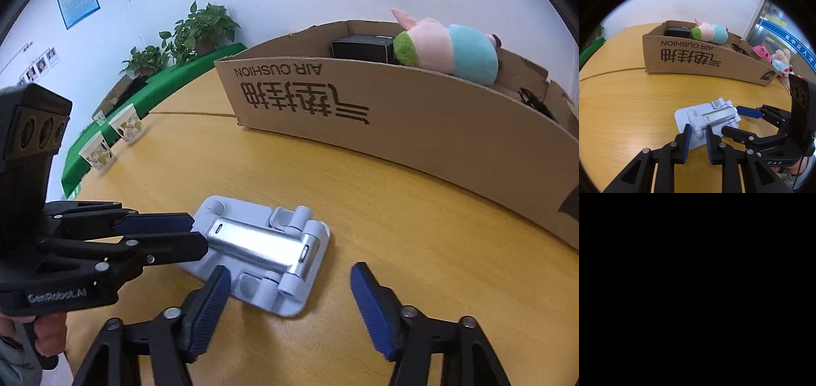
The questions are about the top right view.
viewer distance to the cardboard box @ x=705, y=59: 17cm.
distance from the plush toy @ x=709, y=33 to the cardboard box @ x=705, y=59: 25cm.
the phone stand @ x=708, y=118 z distance from camera: 13cm.
the wooden table @ x=623, y=111 depth: 12cm.
viewer distance to the plush toy @ x=709, y=33: 30cm.
camera-nearest of the point at x=653, y=88 and the point at x=702, y=136: The point at x=702, y=136.
true distance the wooden table @ x=623, y=111 to the phone stand @ x=708, y=118: 15cm.
